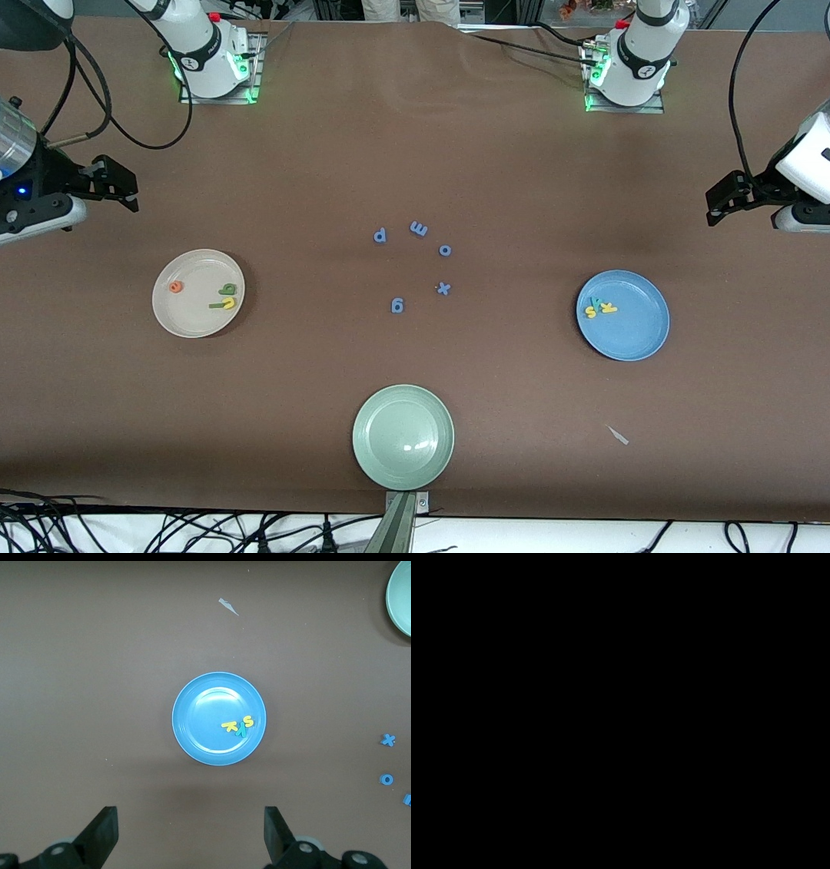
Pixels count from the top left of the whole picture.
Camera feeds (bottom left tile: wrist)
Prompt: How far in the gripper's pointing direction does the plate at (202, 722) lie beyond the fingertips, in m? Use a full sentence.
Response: The fingertips would draw even with the plate at (202, 722) after a forward move of 0.380 metres.

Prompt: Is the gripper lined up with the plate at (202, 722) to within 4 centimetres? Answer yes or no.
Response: Yes.

